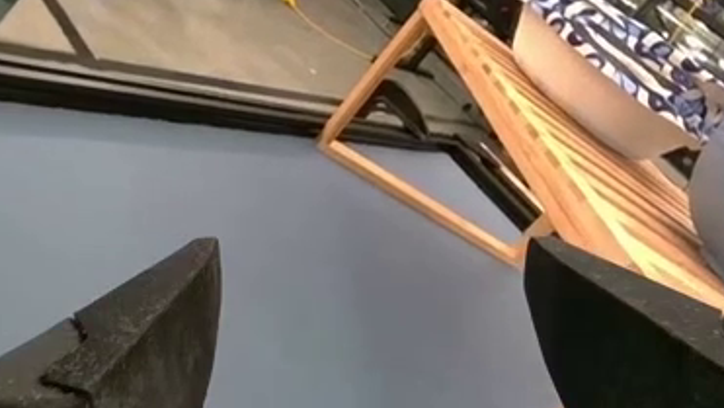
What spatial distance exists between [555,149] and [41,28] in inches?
56.73

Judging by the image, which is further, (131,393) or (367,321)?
(367,321)

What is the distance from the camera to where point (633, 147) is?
361mm

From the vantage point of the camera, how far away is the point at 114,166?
32.7cm

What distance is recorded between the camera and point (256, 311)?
317 millimetres

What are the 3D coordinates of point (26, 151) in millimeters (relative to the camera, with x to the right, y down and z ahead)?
(-160, -25, 289)

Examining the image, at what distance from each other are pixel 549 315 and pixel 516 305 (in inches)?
18.38

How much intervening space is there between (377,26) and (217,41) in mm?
1299

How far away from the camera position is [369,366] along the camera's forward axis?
34.7 centimetres

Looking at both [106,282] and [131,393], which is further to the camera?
[106,282]

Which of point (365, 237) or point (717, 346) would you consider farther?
point (365, 237)

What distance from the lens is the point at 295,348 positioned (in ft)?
1.04

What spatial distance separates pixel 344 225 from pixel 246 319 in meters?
0.16

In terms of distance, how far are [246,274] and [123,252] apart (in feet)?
0.23

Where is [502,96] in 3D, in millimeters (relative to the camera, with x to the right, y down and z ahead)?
(69, -53, 315)

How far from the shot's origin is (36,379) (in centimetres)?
5.9

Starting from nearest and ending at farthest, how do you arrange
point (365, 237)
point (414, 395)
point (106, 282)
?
point (106, 282)
point (414, 395)
point (365, 237)

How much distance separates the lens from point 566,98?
0.36 m

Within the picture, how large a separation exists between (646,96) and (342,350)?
20.5cm

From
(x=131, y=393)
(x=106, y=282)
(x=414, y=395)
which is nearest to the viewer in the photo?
(x=131, y=393)

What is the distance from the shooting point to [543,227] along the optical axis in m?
0.58

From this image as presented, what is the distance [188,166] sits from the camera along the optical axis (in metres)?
0.38

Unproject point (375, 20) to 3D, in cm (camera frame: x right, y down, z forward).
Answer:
(6.4, -92.0, 312.3)
